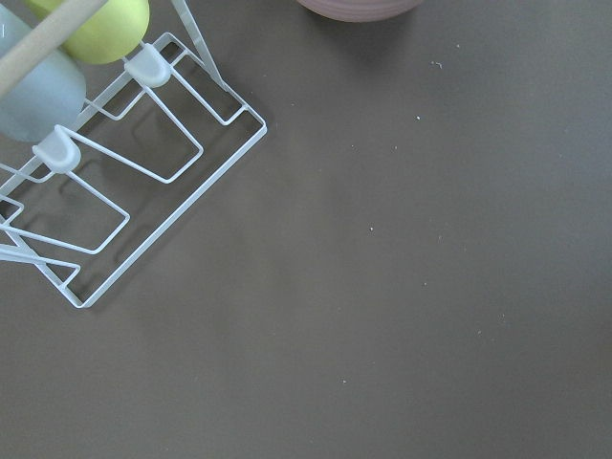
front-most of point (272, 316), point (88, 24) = point (88, 24)
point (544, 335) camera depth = 37.4 centimeters
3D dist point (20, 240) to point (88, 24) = 20.4 centimeters
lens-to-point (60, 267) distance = 39.0 centimeters
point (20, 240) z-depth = 39.1 centimeters
